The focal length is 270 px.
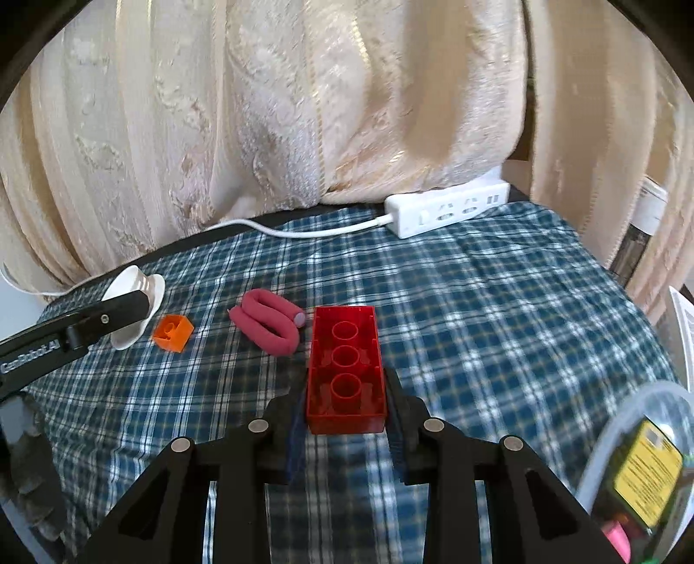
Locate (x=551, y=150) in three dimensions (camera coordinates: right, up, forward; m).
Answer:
(0.341, 0.261, 0.294)

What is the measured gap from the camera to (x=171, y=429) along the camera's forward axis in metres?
0.165

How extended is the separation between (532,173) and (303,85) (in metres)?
0.364

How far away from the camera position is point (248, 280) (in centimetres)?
28.1

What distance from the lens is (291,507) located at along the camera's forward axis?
0.125 meters

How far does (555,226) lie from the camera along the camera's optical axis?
280mm

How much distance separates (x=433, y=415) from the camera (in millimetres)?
156

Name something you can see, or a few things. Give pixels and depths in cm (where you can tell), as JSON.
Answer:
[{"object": "small orange brick", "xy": [172, 332], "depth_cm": 21.4}, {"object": "cream curtain", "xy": [304, 109], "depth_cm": 22.0}, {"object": "clear plastic container", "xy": [642, 469]}, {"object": "folded pink foam roller", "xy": [269, 323], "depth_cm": 21.1}, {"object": "red translucent brick", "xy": [345, 369], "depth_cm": 10.5}, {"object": "white power strip", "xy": [447, 208], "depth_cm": 28.7}]

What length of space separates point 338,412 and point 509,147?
1.098 ft

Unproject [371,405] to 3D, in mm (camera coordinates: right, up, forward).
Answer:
(9, -39, 100)

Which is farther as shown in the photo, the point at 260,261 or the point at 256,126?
the point at 260,261

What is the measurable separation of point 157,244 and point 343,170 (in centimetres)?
35.4

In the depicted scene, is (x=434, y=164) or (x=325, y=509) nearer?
(x=325, y=509)

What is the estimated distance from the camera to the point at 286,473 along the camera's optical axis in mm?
65

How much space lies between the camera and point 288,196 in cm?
32.3

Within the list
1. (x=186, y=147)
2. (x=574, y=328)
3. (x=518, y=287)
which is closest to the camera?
(x=574, y=328)

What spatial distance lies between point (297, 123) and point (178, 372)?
27.3 centimetres

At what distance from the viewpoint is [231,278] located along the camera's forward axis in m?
0.287
